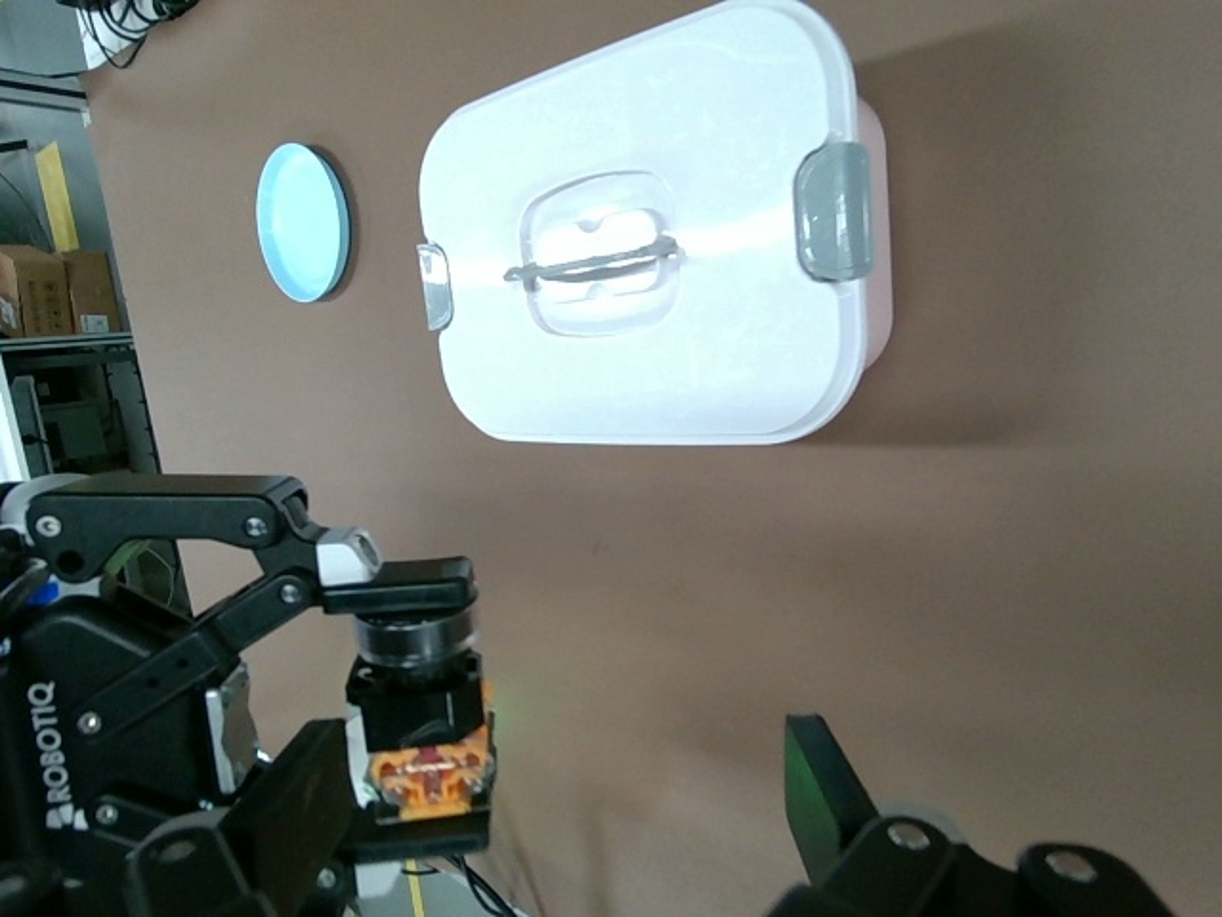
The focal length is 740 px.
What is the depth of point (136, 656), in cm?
18.4
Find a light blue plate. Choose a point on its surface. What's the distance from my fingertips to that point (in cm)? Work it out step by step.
Where the fingertips would meet: at (566, 730), depth ≈ 16.4 cm
Light blue plate: at (302, 205), depth ≈ 89.4 cm
Forward = object depth − fingertip depth = 89.4 − 16.4 = 73.0 cm
Right of the fingertips ≈ -37.0 cm
Down from the fingertips ≈ -37.1 cm
Distance = √(forward² + right² + down²) = √(73.0² + (-37.0)² + (-37.1)²) = 89.9 cm
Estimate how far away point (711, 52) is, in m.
0.39
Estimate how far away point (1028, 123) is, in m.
0.44
